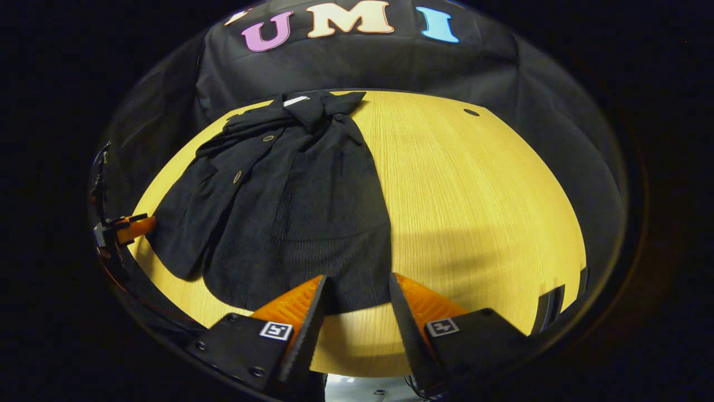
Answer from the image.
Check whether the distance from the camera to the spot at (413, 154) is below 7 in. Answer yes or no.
No
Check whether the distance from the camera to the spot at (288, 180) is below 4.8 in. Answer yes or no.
No
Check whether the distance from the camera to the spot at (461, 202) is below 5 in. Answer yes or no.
No
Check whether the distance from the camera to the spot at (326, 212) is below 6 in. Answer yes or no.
No
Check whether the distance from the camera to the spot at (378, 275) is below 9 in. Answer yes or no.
Yes
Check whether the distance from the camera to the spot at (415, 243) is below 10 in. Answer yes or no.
Yes
